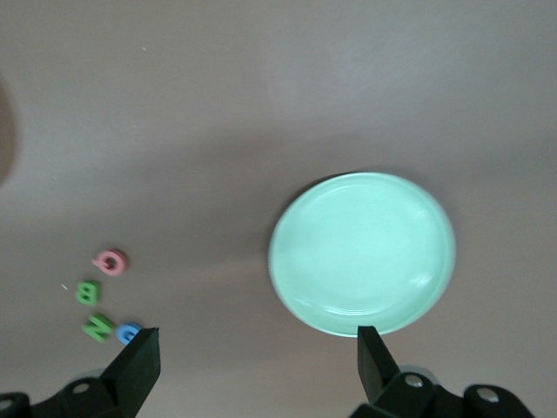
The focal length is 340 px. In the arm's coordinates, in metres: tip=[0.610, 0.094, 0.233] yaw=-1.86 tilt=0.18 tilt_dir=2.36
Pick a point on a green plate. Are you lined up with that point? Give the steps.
Green plate: at (362, 248)
Spot straight below the gripper: (284, 214)
Offset right in the image: about 0.089 m
Offset up in the image: about -0.048 m
Image right, in the arm's axes = (cos(yaw), sin(yaw)) = (cos(-1.86), sin(-1.86)) = (-0.285, -0.958)
Image up, in the arm's axes = (-sin(yaw), cos(yaw)) = (0.958, -0.285)
Move = offset right * image right + offset up * image up = 0.089 * (-0.285, -0.958) + (-0.048) * (0.958, -0.285) = (-0.071, -0.072) m
Goal = tip + move = (0.610, 0.094) + (-0.071, -0.072) = (0.539, 0.022) m
Distance to move = sqrt((-0.071)^2 + (-0.072)^2) = 0.101 m
Lined up (within 0.02 m)? 0.101 >= 0.02, so no
